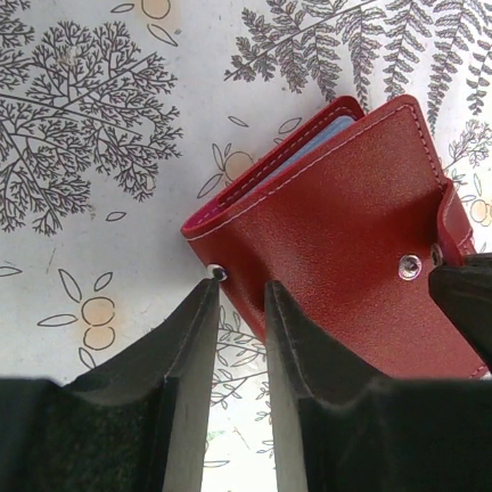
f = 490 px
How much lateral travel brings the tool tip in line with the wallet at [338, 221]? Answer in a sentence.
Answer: The lateral move that lines the hand up with the wallet at [338, 221] is 2.9 centimeters to the right.
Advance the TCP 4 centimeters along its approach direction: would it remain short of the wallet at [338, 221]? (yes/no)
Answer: No.
